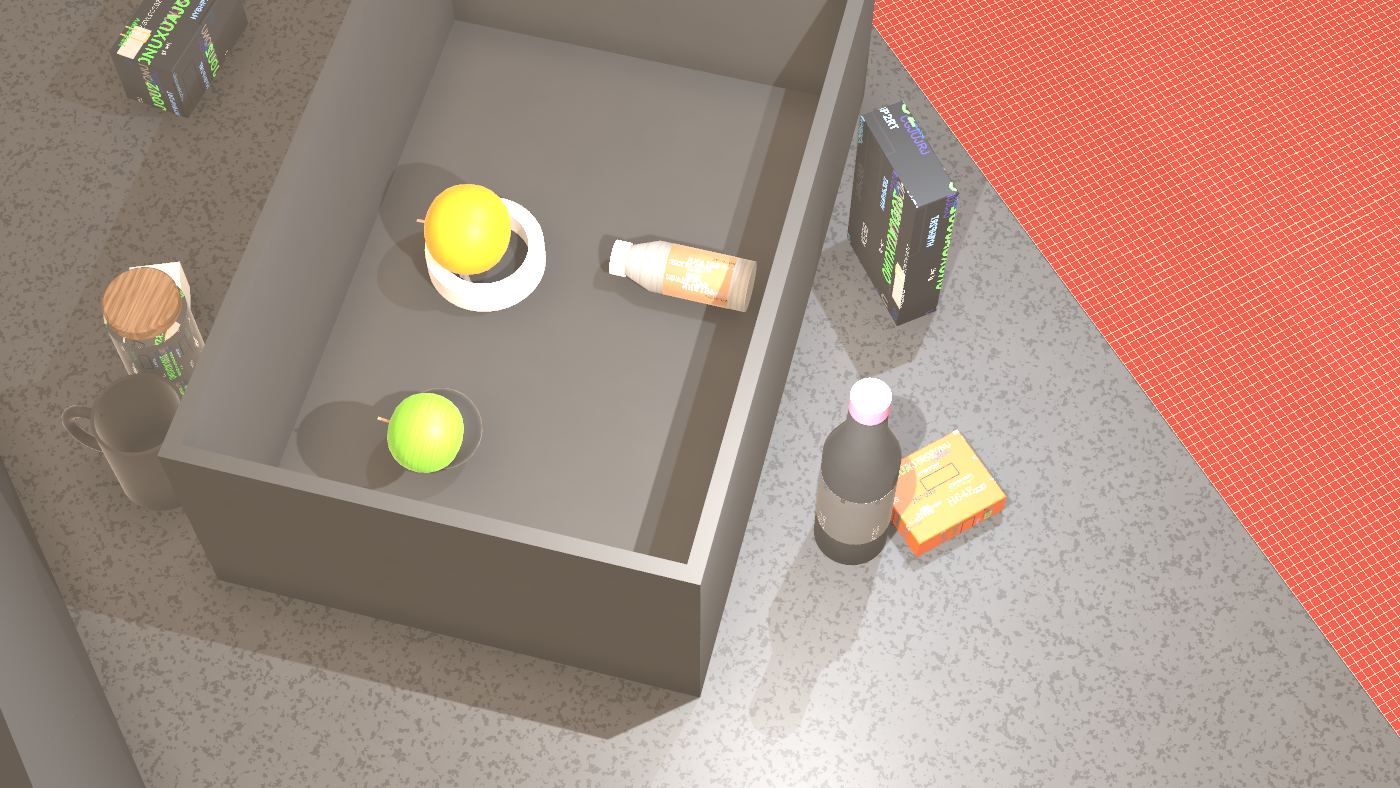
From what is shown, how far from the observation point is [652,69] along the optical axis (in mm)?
1946

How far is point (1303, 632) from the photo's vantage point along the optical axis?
66.31 inches

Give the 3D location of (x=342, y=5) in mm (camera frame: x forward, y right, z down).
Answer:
(1985, -335, -364)

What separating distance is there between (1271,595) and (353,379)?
0.776 meters

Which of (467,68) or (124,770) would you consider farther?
(467,68)

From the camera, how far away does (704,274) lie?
1.790m

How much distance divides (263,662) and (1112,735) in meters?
0.667

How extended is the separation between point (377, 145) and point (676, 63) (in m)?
0.297

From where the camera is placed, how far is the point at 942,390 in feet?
5.869

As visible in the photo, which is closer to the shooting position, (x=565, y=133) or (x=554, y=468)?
(x=554, y=468)

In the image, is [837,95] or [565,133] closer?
[837,95]

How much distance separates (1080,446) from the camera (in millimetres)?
1763

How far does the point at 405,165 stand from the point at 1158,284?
3.910 ft

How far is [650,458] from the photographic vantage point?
1.754m

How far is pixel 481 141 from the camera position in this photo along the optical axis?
6.257 ft

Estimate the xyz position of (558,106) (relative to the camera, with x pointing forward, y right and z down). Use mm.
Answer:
(1926, -129, -261)

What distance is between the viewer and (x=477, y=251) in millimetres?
1771
